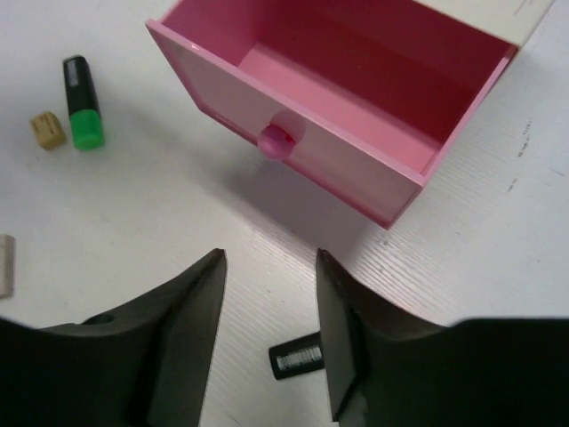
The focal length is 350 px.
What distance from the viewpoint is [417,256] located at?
27.6 cm

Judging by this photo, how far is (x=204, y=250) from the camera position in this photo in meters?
0.296

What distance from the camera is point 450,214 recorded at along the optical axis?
0.282 metres

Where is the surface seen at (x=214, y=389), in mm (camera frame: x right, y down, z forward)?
(-54, 131, 266)

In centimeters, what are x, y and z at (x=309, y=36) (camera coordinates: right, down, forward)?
(1.7, -12.4, 23.6)

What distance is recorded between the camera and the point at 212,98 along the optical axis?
203 millimetres

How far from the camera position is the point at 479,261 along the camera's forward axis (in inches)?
10.63

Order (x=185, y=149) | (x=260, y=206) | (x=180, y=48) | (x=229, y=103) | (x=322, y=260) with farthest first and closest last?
(x=185, y=149)
(x=260, y=206)
(x=229, y=103)
(x=180, y=48)
(x=322, y=260)

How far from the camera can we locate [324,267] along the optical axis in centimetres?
12.5

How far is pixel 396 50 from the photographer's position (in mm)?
202

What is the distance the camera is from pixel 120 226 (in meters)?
0.310

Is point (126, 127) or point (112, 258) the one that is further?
point (126, 127)

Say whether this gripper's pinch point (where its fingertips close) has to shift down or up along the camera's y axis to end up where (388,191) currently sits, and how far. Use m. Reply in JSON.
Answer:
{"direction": "up", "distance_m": 0.029}

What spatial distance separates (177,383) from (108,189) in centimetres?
28.1

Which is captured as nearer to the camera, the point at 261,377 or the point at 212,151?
the point at 261,377

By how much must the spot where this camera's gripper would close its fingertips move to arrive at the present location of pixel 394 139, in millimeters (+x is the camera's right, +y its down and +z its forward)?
(73, -65, 63)

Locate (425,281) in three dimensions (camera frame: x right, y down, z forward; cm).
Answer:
(11.0, 4.9, 27.0)

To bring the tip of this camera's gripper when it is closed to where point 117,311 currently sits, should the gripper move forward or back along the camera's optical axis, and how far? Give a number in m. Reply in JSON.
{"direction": "back", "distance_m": 0.068}

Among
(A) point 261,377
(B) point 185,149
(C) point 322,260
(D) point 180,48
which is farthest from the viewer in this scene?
(B) point 185,149

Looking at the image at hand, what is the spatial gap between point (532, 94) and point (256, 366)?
1.077 feet

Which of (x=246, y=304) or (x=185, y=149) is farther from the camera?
(x=185, y=149)

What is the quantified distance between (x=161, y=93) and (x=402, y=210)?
0.917ft

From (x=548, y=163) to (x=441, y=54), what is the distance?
0.180 metres

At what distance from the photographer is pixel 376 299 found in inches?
3.65

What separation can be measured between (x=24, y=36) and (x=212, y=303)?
17.13 inches

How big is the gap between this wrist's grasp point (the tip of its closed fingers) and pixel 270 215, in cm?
15.0

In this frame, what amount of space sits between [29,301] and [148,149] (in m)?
0.169
